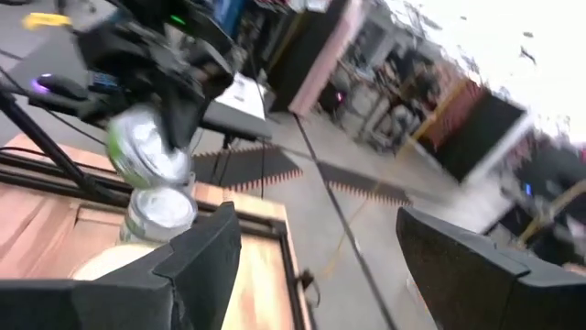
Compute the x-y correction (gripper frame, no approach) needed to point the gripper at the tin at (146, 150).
left: 163 millimeters / down: 34 millimeters

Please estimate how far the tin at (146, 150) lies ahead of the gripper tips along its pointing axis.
190 millimeters

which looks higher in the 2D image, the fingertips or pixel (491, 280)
the fingertips

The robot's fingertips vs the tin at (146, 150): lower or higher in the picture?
lower

